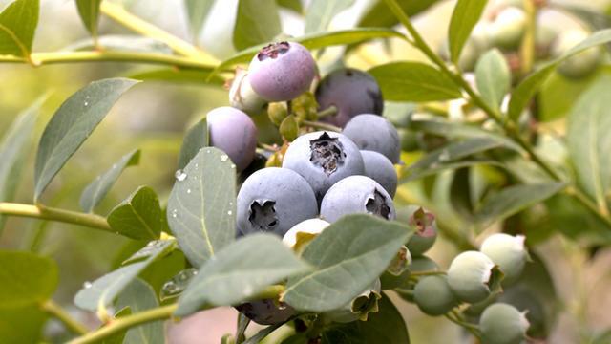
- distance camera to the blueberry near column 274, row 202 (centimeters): 24.6
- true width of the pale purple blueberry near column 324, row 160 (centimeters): 1.6
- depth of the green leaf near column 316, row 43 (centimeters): 29.7
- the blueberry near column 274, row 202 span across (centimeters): 1.5
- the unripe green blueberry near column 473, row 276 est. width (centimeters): 1.1
